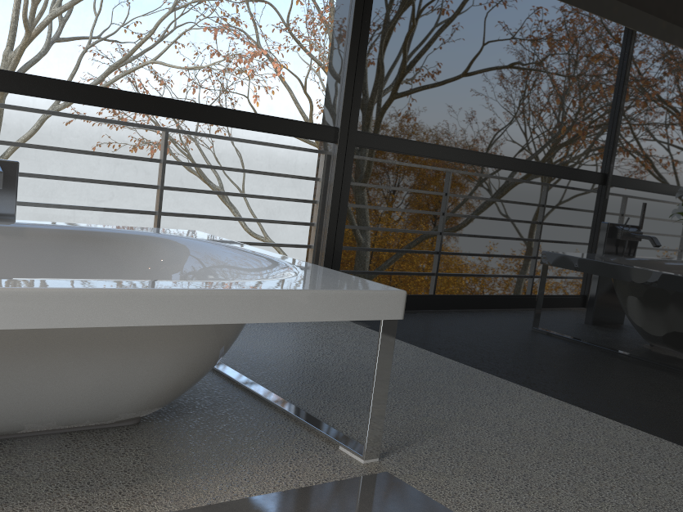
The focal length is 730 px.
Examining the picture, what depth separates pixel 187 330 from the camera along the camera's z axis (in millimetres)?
1902

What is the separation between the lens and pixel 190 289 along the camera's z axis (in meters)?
1.65

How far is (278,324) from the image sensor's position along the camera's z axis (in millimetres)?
3805

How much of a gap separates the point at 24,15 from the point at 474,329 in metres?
13.6

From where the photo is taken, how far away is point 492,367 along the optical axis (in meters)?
3.30

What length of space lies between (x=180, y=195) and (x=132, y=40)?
1.14 metres

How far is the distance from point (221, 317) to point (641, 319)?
5.76ft

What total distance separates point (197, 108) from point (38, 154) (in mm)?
1641

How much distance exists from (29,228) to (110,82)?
14011 millimetres

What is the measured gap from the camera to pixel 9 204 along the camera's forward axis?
2.66m

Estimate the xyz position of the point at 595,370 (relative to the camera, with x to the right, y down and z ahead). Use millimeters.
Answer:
(1001, 454, 2892)

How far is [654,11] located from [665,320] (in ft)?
3.76

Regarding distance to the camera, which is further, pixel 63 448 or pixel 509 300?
pixel 509 300

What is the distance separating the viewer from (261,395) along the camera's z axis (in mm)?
2504

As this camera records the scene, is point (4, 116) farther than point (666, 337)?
Yes

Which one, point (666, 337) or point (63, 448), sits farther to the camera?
point (666, 337)

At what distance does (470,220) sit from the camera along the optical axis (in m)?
3.43

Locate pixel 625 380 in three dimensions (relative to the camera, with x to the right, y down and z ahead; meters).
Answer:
(1.08, 0.47, 2.79)

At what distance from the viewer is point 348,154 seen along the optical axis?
4189 mm

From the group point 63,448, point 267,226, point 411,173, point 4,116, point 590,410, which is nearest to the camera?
point 63,448

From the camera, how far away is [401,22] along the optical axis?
3866 mm

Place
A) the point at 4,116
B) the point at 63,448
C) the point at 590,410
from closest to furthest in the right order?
1. the point at 63,448
2. the point at 590,410
3. the point at 4,116

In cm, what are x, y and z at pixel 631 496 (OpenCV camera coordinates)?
(82, 69, 208)
